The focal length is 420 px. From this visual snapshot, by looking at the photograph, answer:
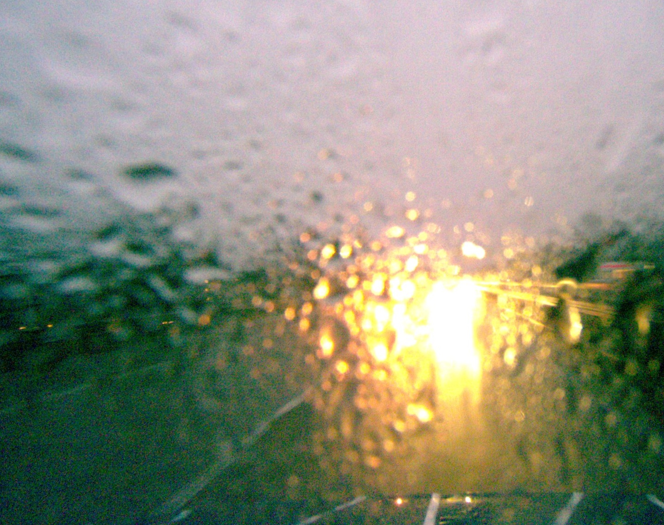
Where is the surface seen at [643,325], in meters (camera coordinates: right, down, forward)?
(5.70, 1.14, 6.52)

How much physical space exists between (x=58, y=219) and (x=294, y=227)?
26.7m

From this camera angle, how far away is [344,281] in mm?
54369

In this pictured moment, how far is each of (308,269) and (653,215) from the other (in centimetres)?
3822

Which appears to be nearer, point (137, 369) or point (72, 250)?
point (137, 369)

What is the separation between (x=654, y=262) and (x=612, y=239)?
5.20 m

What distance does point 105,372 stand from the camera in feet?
33.5

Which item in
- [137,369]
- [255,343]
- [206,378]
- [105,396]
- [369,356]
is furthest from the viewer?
[255,343]

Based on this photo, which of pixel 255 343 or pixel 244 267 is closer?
pixel 255 343

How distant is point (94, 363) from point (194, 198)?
45.4 ft

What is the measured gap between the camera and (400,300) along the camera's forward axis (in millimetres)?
31069

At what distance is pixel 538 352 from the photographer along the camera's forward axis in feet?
27.2

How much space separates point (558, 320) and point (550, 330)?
2.64 m

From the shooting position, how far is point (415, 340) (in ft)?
37.4

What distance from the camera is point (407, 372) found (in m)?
7.44

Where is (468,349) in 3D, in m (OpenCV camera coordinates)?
(3.17, 2.00, 9.13)

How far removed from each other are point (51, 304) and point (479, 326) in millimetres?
20401

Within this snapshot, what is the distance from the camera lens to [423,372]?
24.0 feet

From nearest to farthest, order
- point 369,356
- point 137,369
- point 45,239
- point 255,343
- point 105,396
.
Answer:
point 105,396
point 369,356
point 137,369
point 255,343
point 45,239

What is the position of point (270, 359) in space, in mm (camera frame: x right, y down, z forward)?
(-1269, 2216, 10092)

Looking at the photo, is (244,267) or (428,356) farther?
(244,267)

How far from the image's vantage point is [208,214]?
2443 cm

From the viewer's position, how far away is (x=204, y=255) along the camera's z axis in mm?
25296
